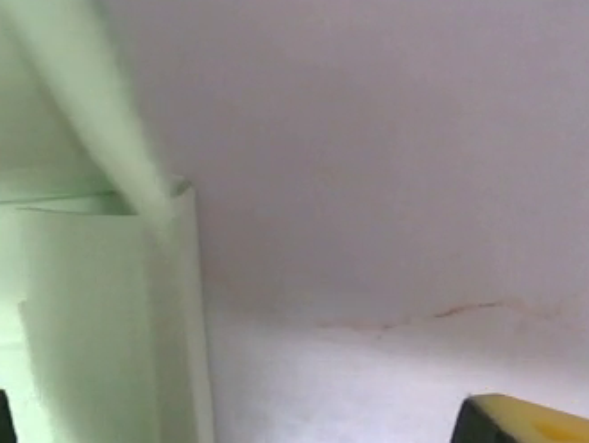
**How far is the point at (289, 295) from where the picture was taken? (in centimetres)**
approx. 13.2 cm

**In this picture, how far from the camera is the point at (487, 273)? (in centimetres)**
approx. 13.0 cm

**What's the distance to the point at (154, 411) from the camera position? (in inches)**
approx. 5.3 in

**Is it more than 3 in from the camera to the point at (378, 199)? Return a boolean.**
true

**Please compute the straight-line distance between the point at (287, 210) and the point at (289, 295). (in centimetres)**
approx. 1.6 cm

